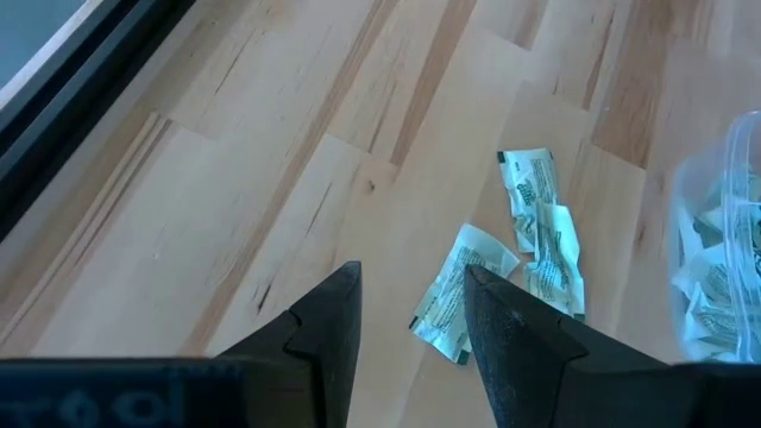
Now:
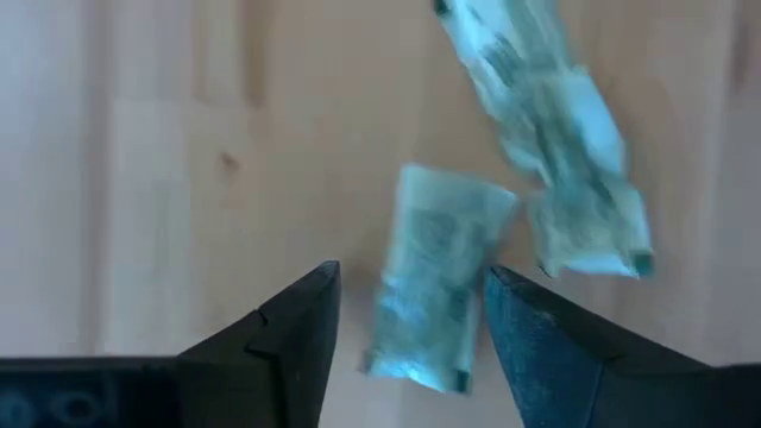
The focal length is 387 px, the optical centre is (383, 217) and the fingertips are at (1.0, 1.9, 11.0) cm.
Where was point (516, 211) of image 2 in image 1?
[517, 269]
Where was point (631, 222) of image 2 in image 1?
[576, 296]
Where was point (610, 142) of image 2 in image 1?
[573, 248]
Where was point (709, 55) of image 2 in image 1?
[627, 228]
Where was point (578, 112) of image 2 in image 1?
[559, 227]
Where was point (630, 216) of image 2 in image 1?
[576, 293]
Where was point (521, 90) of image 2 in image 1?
[532, 208]
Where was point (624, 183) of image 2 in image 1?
[576, 273]
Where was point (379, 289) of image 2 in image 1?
[432, 283]
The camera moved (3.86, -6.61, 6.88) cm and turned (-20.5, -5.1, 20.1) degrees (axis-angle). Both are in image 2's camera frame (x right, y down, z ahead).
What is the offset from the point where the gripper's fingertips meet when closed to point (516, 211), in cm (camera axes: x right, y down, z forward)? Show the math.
Match in image 1: (517, 269)
Lens distortion: small
Corrected for the turn = (517, 269) rotated by (20.5, 5.1, -20.1) degrees = (548, 70)
Disparity in y = 70 - 211 = -141 px
Pixels from centre = 70 - 217 = -147 px
Depth = (focal length * move down - pixels from centre * move ahead) / disparity = (387 * (-6.61) - (-147) * 6.88) / (-141) = (-2558.07 - (-1011.36)) / (-141) = -1546.71 / (-141) = 11.0 cm
Right of the camera = (x - centre x) * depth / focal length = (516 - 383) * 11.0 / 387 = 3.8 cm
Down from the camera = (y - centre y) * depth / focal length = (211 - 217) * 11.0 / 387 = -0.2 cm
Offset = (right, down, depth) - fingertips = (3.8, -0.2, 11.0) - (1.0, 1.9, 11.0) = (2.8, -2.1, 0.0) cm
Would closing now pinch that exact spot? no
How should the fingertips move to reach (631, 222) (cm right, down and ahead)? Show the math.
Match in image 1: (576, 296)
Lens distortion: small
Corrected for the turn = (576, 296) rotated by (20.5, 5.1, -20.1) degrees = (618, 76)
Disparity in y = 76 - 222 = -146 px
Pixels from centre = 76 - 217 = -141 px
Depth = (focal length * move down - pixels from centre * move ahead) / disparity = (387 * (-6.61) - (-141) * 6.88) / (-146) = (-2558.07 - (-970.08)) / (-146) = -1587.99 / (-146) = 10.9 cm
Right of the camera = (x - centre x) * depth / focal length = (631 - 383) * 10.9 / 387 = 7.0 cm
Down from the camera = (y - centre y) * depth / focal length = (222 - 217) * 10.9 / 387 = 0.1 cm
Offset = (right, down, depth) - fingertips = (7.0, 0.1, 10.9) - (1.0, 1.9, 11.0) = (6.0, -1.8, -0.1) cm
Would closing now pinch that exact spot? no
